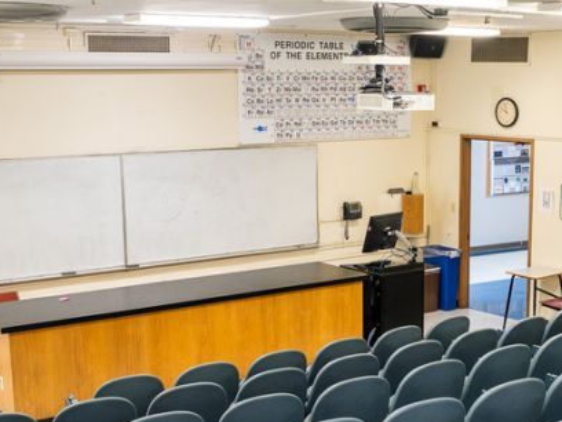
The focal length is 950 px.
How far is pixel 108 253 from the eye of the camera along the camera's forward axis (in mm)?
10088

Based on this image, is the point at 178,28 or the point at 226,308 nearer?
the point at 226,308

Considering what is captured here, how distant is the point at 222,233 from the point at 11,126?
250 centimetres

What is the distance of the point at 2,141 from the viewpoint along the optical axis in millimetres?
9503

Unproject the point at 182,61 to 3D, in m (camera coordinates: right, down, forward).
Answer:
(-1.00, -1.53, 10.10)

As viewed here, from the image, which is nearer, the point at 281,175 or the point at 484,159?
the point at 281,175

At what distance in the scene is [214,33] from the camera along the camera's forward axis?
1046 centimetres

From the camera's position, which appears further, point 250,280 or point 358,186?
point 358,186

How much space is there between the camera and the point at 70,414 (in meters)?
4.88

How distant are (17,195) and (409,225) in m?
4.84

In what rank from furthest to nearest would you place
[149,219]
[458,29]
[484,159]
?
1. [484,159]
2. [149,219]
3. [458,29]

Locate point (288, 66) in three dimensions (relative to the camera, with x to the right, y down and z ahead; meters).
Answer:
(0.10, -1.63, 10.96)

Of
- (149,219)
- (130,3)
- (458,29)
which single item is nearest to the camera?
(130,3)

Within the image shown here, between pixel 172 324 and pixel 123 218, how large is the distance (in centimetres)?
260

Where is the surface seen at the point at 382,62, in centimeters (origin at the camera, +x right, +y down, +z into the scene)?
(75, -108, 700)

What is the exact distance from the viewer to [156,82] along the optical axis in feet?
33.5

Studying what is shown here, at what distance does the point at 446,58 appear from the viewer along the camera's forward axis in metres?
11.8

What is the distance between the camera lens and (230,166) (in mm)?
10721

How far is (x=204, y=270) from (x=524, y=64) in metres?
4.33

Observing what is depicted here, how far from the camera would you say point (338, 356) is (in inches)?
244

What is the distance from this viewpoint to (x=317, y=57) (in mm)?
11145

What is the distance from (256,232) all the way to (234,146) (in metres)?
1.00

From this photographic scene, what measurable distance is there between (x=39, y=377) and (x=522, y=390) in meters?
4.27
